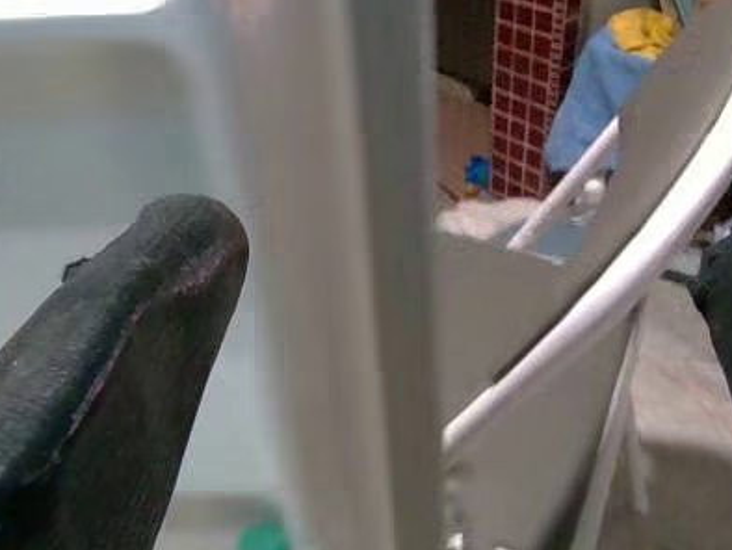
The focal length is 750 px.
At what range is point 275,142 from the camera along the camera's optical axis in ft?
0.791

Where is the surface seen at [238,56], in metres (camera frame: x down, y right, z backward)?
(-0.060, -0.035, -0.202)

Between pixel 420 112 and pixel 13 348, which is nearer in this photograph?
pixel 13 348

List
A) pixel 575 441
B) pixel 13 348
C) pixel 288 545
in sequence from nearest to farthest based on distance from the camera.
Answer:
pixel 13 348, pixel 288 545, pixel 575 441

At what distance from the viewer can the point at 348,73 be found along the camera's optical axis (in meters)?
0.277

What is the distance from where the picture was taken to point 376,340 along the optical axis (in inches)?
14.01

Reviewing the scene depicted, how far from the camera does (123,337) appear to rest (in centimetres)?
7.0

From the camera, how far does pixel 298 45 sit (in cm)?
25.2

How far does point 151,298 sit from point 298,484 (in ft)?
0.790

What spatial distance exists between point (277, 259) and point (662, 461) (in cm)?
94.7

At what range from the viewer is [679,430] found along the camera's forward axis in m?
1.086

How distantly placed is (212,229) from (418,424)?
314 millimetres

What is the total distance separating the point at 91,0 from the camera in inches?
7.79

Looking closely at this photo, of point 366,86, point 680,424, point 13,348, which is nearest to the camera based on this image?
point 13,348

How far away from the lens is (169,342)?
79 millimetres

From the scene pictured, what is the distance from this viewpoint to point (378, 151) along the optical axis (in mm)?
300

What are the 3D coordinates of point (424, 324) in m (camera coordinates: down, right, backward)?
(0.023, 0.028, -0.360)

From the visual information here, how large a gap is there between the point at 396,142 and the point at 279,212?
0.235 feet

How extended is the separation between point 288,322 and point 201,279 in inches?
7.18

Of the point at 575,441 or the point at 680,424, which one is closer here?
the point at 575,441

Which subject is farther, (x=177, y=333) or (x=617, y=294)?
(x=617, y=294)

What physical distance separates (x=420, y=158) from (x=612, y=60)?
1087 mm

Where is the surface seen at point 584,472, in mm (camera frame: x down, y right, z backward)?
(156, 173, -594)
